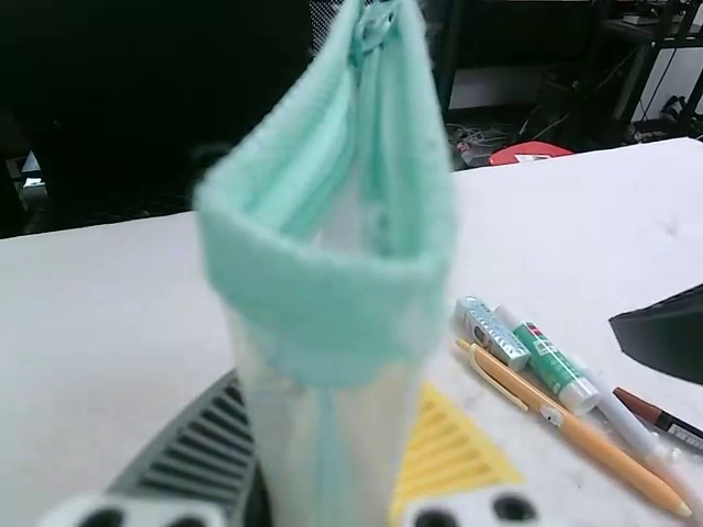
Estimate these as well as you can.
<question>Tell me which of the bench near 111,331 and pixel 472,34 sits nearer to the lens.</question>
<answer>bench near 111,331</answer>
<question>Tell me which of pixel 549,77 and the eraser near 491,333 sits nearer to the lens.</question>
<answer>eraser near 491,333</answer>
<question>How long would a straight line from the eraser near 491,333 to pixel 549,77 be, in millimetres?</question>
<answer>2674</answer>
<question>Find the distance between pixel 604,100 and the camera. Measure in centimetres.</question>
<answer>244.7</answer>
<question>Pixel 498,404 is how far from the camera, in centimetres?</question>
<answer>29.6</answer>
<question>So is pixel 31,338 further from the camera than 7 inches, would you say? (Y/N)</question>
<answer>Y</answer>
